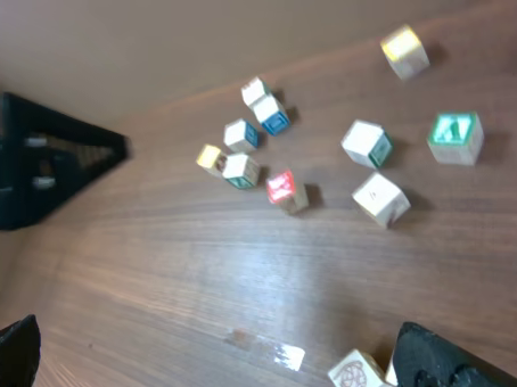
TCP correction for the round drawing at column 353, row 380 ... Right 9.8 cm, then down 15.5 cm
TCP correction for the green-faced cube at column 457, row 132 ... Right 19.2 cm, then up 0.1 cm
the green-faced cube at column 457, row 132 forward distance from tips along the approach axis ... 22.3 cm
the round drawing at column 353, row 380 forward offset from the gripper tips along the approach axis ... 11.8 cm
